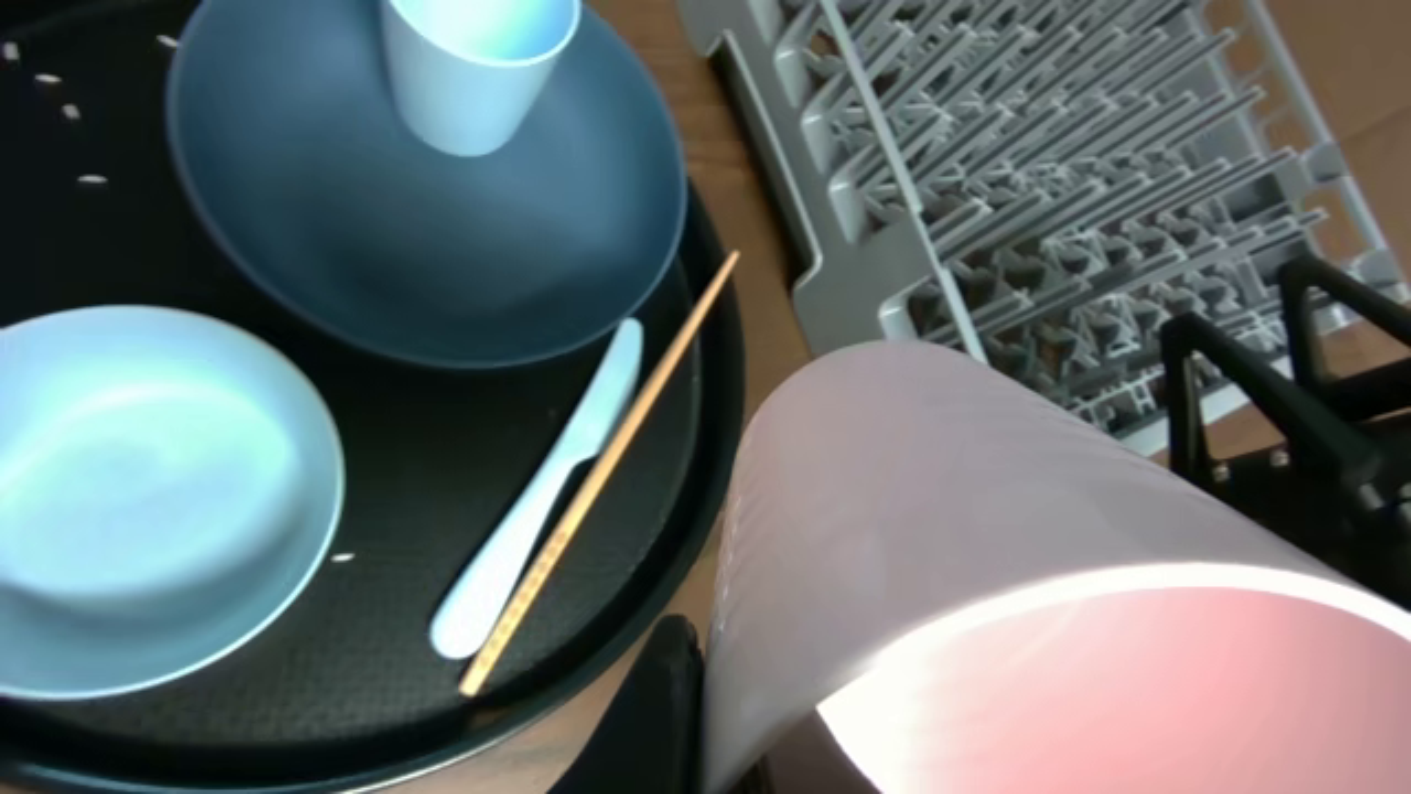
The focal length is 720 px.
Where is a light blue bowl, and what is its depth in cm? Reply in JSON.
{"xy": [155, 497], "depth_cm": 25.5}
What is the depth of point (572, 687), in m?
0.290
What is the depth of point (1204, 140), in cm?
61.9
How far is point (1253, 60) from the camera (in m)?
0.597
